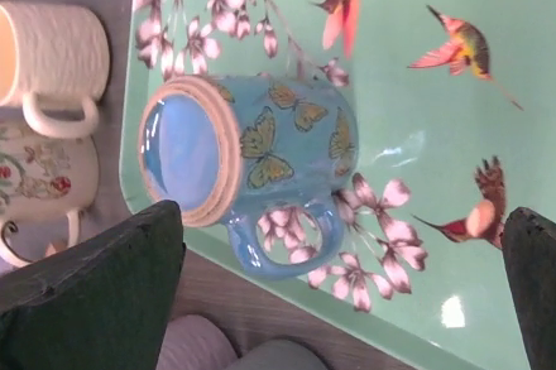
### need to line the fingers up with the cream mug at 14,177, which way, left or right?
left

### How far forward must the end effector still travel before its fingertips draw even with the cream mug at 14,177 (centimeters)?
21.0 centimeters

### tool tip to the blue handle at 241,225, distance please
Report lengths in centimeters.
16.7 centimeters

